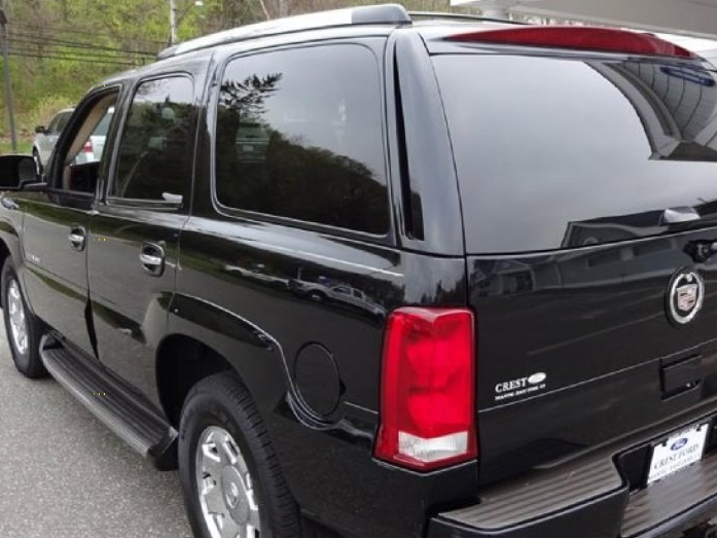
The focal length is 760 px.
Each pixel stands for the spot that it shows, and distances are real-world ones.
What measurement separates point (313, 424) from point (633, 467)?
0.96 meters

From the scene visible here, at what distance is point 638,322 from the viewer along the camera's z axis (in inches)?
85.7

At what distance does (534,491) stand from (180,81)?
2.12m

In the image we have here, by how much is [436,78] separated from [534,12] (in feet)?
29.2

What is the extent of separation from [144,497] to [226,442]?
3.75ft

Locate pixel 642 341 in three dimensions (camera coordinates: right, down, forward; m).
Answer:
(0.84, 0.21, 2.20)

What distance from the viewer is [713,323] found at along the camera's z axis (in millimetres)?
2395

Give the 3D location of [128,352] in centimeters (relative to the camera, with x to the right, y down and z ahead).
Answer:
(-99, 36, 338)

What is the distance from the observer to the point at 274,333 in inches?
90.7

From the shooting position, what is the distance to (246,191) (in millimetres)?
2623

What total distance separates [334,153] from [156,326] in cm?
117

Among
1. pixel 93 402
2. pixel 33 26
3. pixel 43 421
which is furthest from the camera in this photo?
pixel 33 26

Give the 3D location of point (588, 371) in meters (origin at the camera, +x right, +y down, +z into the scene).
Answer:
(0.65, 0.29, 2.11)

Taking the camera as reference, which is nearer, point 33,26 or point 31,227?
point 31,227

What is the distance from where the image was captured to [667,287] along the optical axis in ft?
7.24

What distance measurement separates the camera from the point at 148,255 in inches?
120

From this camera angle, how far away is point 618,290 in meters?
2.11

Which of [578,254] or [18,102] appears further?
[18,102]

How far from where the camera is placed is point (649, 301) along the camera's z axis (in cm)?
218

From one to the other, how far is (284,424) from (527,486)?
0.73 meters

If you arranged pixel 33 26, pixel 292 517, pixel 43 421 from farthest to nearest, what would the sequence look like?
pixel 33 26 > pixel 43 421 > pixel 292 517

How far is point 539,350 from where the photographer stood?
200 cm

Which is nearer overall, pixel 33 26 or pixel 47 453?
pixel 47 453
